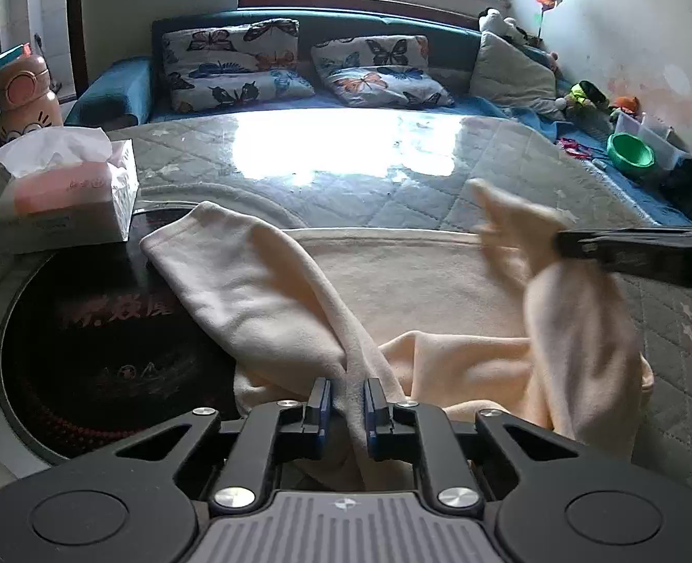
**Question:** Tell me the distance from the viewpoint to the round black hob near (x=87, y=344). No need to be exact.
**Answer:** 8 inches

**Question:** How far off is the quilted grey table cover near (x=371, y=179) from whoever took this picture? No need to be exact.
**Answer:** 15 inches

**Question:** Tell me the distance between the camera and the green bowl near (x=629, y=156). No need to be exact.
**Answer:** 56 inches

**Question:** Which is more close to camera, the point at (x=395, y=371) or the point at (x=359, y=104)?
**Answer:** The point at (x=395, y=371)

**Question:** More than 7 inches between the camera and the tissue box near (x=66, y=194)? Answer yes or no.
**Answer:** Yes

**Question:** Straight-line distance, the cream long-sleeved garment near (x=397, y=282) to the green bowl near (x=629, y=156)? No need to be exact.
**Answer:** 74 inches

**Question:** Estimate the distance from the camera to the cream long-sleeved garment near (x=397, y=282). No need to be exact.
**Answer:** 10 inches

